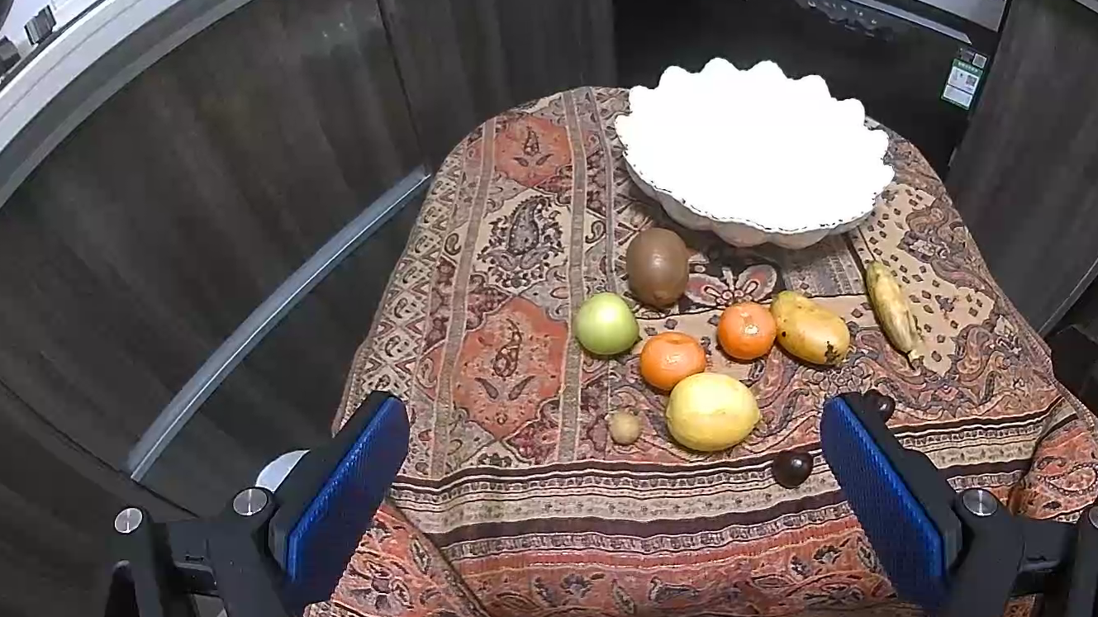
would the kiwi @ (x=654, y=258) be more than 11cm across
no
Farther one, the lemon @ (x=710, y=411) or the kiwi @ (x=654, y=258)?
the kiwi
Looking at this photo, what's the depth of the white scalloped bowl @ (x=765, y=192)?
51.5cm
